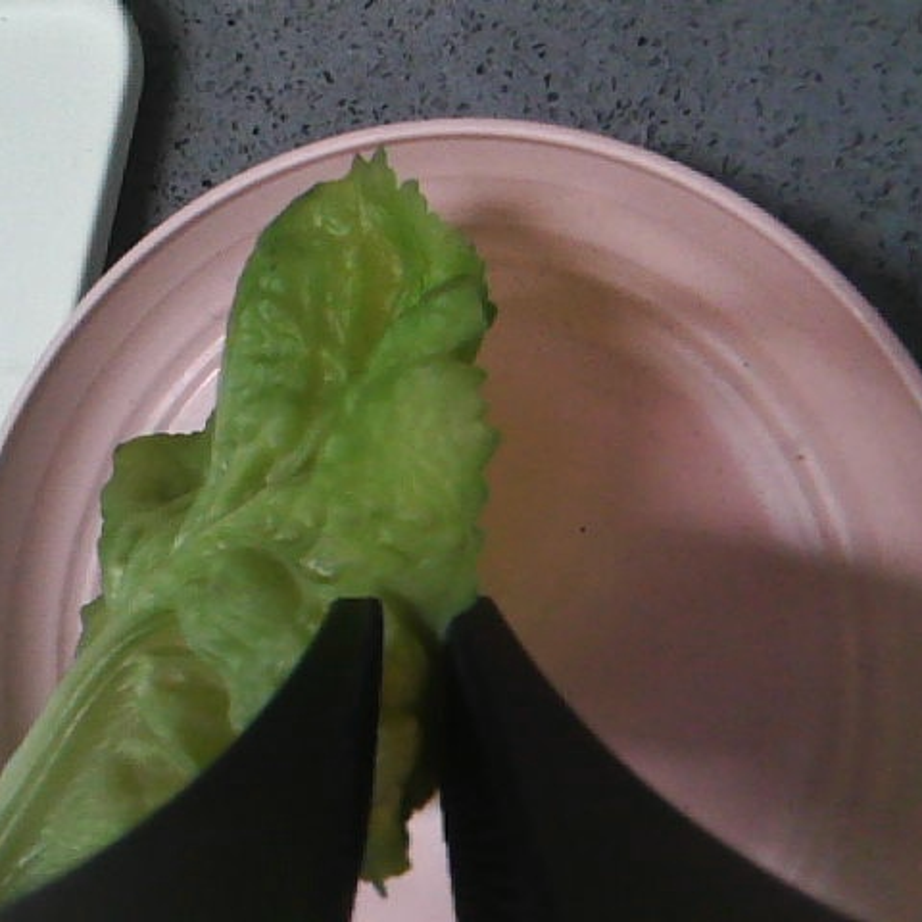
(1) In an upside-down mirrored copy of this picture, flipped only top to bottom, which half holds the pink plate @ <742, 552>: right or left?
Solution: right
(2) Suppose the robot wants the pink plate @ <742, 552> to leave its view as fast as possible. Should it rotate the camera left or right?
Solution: left
